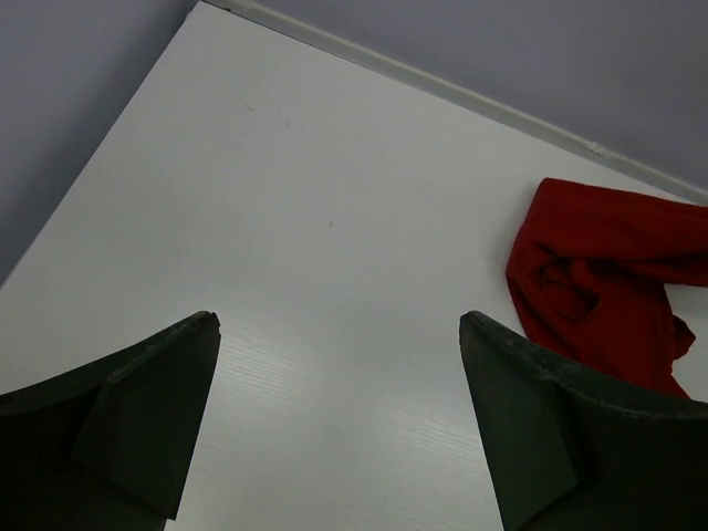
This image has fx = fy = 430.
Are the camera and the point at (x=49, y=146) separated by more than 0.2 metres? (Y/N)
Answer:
Y
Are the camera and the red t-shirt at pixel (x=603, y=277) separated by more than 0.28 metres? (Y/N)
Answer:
Y
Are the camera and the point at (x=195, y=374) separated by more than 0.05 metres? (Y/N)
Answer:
Y
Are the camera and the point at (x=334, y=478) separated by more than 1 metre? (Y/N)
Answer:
N
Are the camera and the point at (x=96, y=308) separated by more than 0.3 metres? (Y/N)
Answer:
Y
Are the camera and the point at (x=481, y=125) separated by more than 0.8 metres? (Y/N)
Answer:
N
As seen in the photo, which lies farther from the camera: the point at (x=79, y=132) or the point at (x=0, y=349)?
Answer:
the point at (x=79, y=132)
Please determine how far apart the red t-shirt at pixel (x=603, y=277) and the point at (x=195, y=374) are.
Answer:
0.520 metres
